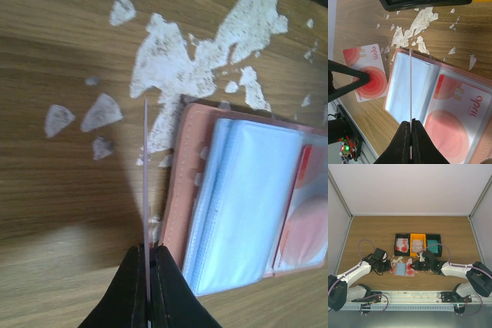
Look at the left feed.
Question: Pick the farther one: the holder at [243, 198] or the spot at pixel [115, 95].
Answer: The holder at [243, 198] is deeper.

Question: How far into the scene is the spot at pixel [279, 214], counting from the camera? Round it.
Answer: Its depth is about 17 cm.

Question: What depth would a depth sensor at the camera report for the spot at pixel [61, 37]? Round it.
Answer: Roughly 9 cm from the viewpoint.

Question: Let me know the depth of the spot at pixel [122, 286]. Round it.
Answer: Around 6 cm.

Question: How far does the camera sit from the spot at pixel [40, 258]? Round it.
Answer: I'd say 11 cm.

